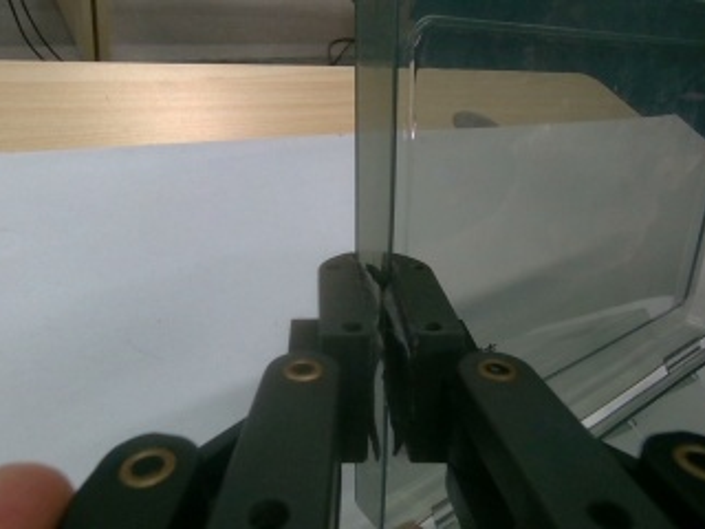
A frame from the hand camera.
Compute the norm of the vector from the surface at [177, 362] to the surface at [212, 281]. Round it.

Close to 4 cm.

From this vantage point, how far off is the surface at [164, 292]? Round it.

18 cm or so.

Please report the distance between the lens and the surface at [212, 281]. Round it.

Somewhere near 19 cm.

I'd like the distance from the camera to the surface at [283, 199]. Round it.

I'd say 23 cm.

Check which of the surface at [177, 362] and the surface at [36, 34] is farther from the camera.

Probably the surface at [36, 34].

